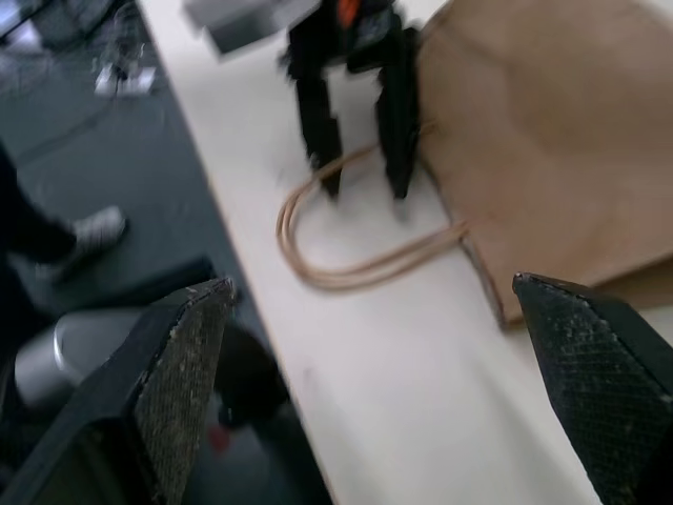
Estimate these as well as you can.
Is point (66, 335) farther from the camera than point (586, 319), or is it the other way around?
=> point (66, 335)
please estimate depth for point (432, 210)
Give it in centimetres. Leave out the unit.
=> 23.2
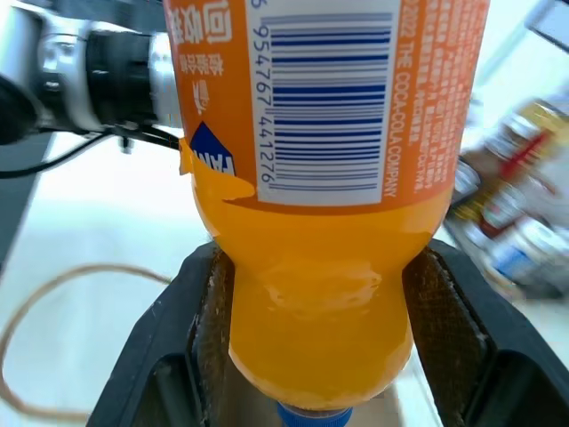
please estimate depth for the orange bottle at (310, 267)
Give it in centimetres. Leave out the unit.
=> 7.1
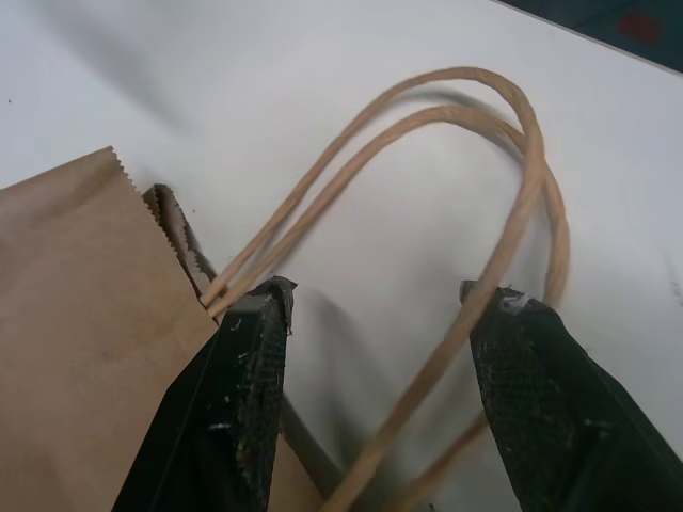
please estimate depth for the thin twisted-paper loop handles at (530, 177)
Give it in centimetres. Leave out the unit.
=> 9.5
